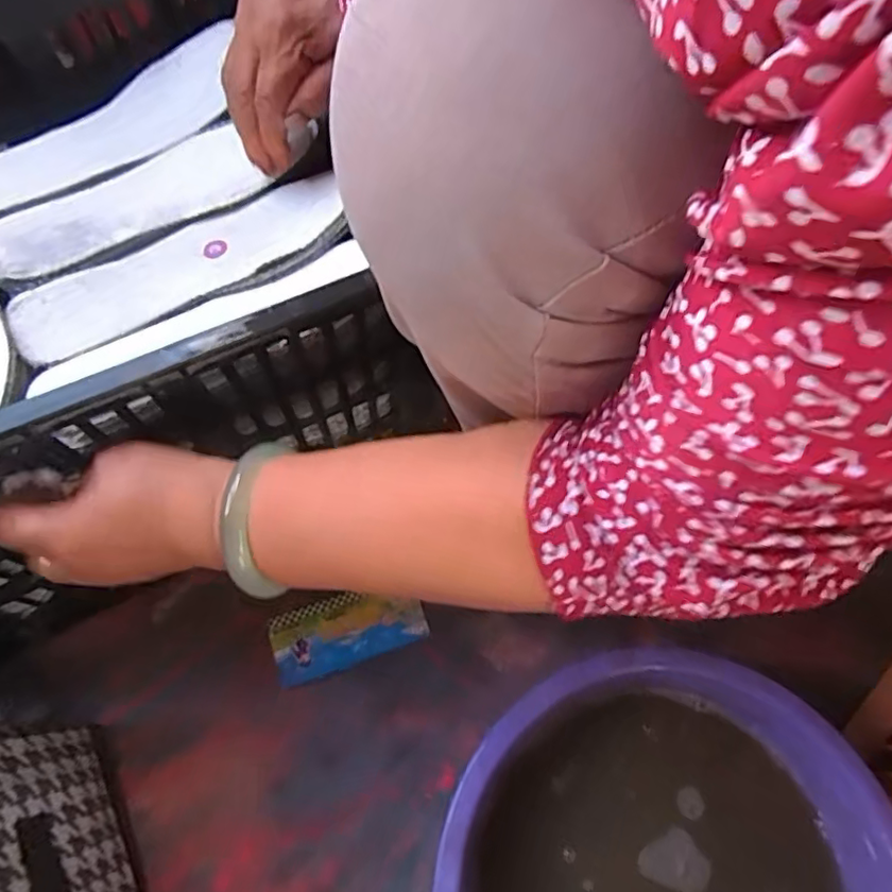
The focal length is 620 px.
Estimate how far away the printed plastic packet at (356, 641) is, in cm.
51.4
